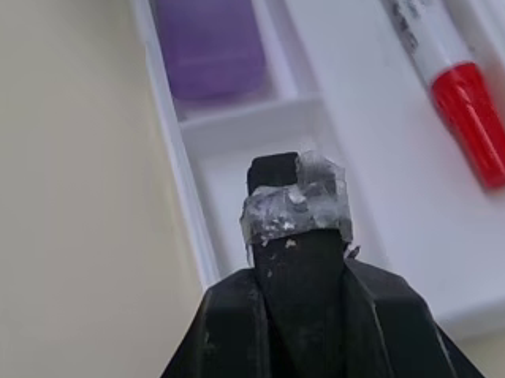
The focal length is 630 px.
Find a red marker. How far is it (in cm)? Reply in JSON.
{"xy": [434, 45], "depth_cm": 16.4}
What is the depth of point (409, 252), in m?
0.148
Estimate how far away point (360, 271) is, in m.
0.091
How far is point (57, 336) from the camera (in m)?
0.141
